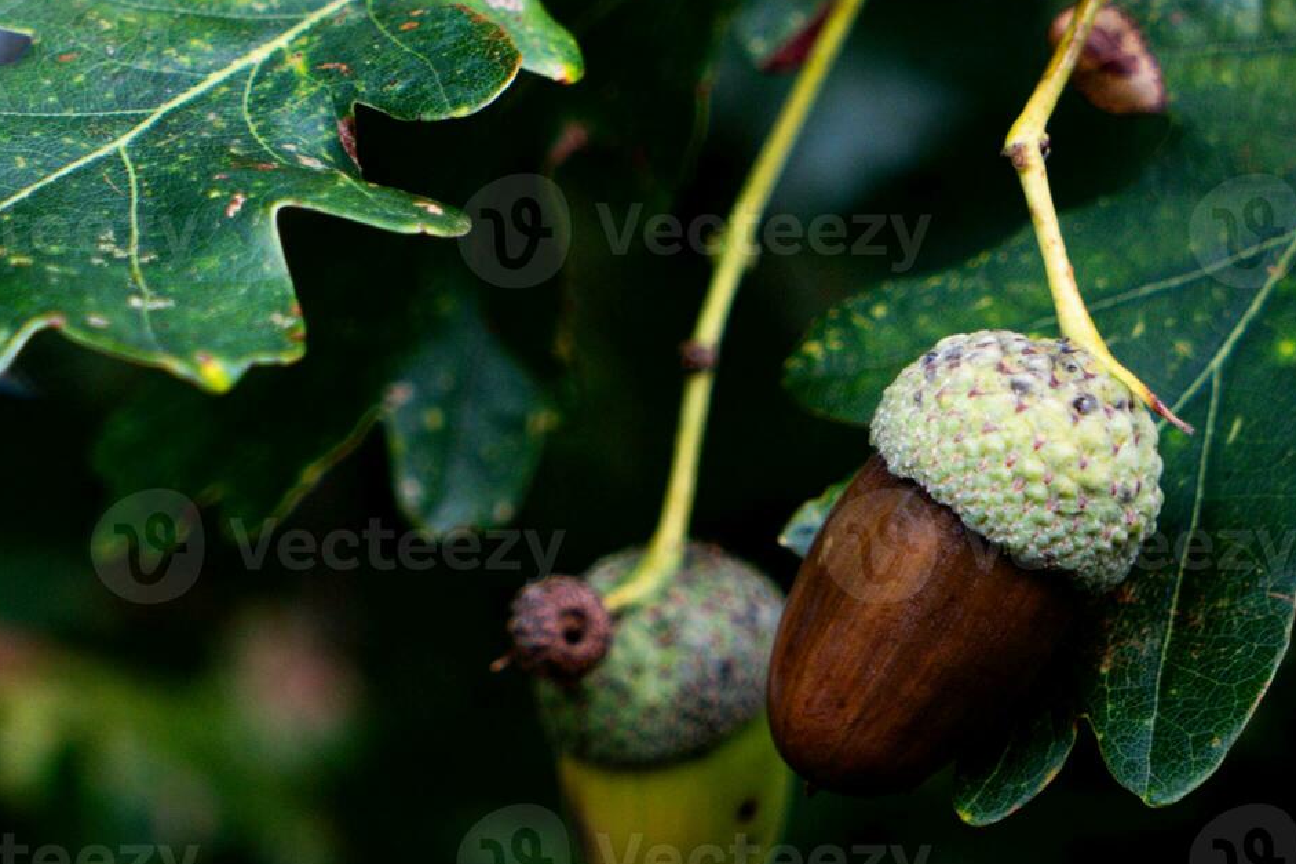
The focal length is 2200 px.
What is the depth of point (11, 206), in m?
0.13
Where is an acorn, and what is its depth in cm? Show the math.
Pixel: (960, 558)
Edges: (811, 779), (1090, 357)
Apparent size = √((1090 - 811)² + (779 - 357)²) = 506 px
True size ≈ 3.0 cm
Depth = focal length · true size / apparent size = 2200 · 3.0 / 506 = 13.0 cm
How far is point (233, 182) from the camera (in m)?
0.13
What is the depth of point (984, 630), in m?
0.13
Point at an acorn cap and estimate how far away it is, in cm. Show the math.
Pixel: (1028, 451)
Edges: (902, 371), (1152, 527)
Apparent size = √((1152 - 902)² + (527 - 371)²) = 295 px
True size ≈ 1.7 cm
Depth = focal length · true size / apparent size = 2200 · 1.7 / 295 = 12.7 cm
